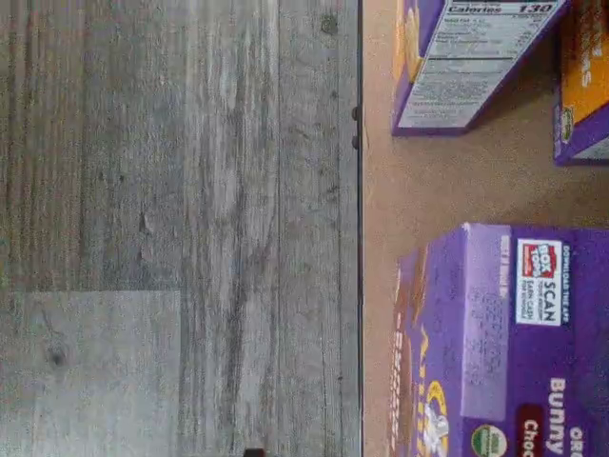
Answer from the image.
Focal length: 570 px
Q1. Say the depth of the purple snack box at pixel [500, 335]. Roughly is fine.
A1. 0.17 metres.

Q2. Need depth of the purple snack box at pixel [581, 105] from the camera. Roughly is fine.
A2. 0.33 metres.

